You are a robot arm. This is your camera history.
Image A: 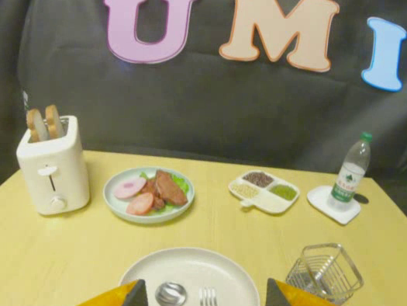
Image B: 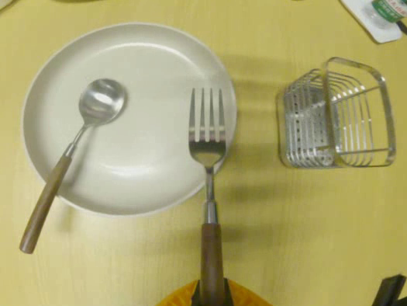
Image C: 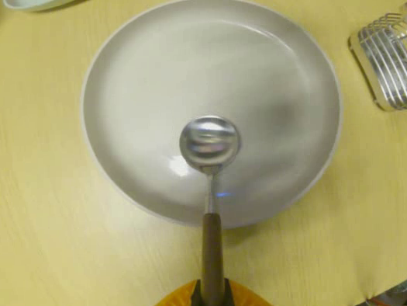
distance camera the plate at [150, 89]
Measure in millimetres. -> It's 204 millimetres away.
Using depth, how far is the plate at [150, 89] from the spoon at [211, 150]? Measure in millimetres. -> My estimate is 78 millimetres.
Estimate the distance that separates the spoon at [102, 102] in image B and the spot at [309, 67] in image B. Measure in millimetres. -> Close to 250 millimetres.
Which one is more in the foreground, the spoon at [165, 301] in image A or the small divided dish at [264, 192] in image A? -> That would be the spoon.
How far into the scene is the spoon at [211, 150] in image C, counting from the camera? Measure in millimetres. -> Its depth is about 197 millimetres.
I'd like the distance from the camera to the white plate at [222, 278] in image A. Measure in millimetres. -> Roughly 346 millimetres.
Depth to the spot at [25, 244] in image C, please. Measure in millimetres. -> That's 206 millimetres.
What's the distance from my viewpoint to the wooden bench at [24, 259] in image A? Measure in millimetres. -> I'd say 331 millimetres.
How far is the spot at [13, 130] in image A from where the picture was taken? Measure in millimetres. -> The spot at [13, 130] in image A sits about 756 millimetres away.
